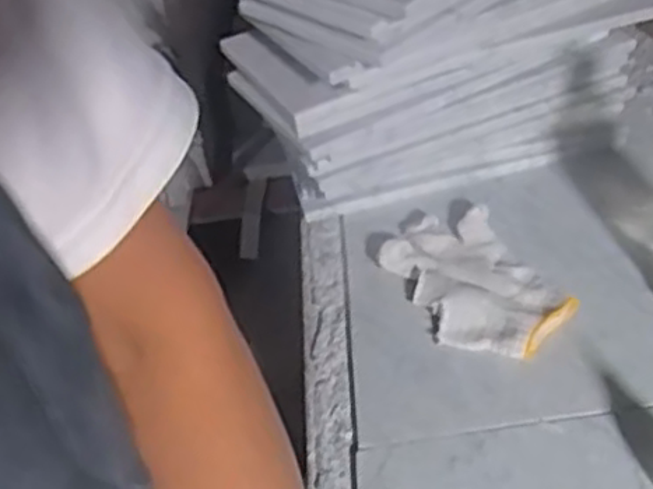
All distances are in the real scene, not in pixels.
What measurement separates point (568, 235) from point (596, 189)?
0.08 m

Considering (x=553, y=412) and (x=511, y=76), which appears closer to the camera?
(x=553, y=412)

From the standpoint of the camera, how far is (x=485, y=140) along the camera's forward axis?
0.74 metres

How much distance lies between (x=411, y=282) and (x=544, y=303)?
110 mm

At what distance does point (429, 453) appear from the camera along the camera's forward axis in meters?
0.54

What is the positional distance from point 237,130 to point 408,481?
4.527 feet

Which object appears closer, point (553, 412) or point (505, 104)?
point (553, 412)

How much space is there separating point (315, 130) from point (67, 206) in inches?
15.14

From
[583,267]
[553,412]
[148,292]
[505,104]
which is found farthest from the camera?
[505,104]

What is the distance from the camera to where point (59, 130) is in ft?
0.94

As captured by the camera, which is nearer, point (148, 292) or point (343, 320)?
point (148, 292)

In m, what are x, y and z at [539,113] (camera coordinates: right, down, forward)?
(0.190, -0.118, 0.738)

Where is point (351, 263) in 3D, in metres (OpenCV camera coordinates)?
(0.022, 0.016, 0.694)

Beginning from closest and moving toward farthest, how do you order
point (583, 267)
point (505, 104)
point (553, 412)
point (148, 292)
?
point (148, 292), point (553, 412), point (583, 267), point (505, 104)

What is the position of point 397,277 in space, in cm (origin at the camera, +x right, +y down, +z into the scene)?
(5.8, 2.6, 67.0)

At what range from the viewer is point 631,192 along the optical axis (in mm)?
722

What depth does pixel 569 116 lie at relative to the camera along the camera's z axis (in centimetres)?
74.4

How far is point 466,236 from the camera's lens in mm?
684

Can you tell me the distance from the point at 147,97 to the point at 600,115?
0.56m

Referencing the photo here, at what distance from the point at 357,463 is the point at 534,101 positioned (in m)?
0.36

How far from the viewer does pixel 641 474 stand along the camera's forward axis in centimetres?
50.3

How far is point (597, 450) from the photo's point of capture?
0.52 m

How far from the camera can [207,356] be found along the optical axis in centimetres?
36.0
